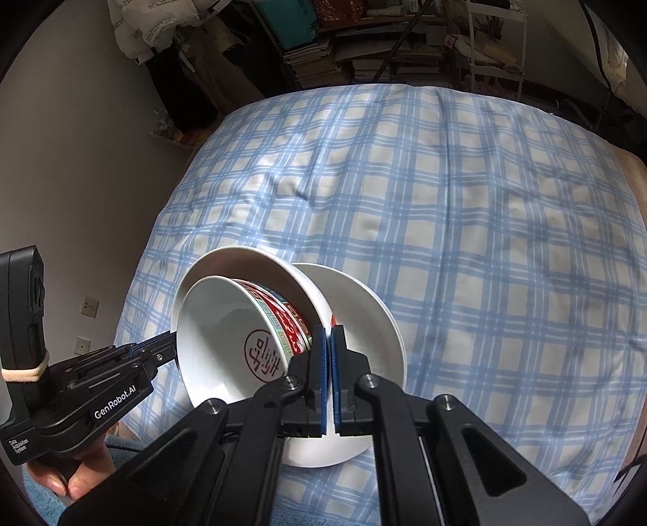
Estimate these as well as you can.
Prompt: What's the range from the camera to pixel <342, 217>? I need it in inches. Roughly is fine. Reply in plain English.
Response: From the lens, pixel <342, 217> is about 11 in away.

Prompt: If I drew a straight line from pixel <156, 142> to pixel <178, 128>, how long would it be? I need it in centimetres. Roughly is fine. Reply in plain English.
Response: The distance from pixel <156, 142> to pixel <178, 128> is 16 cm.

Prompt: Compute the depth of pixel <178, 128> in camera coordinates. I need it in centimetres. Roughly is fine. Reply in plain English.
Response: From the viewpoint of this photo, pixel <178, 128> is 87 cm away.

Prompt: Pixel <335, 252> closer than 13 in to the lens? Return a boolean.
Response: true

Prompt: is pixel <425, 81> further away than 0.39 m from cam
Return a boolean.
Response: true

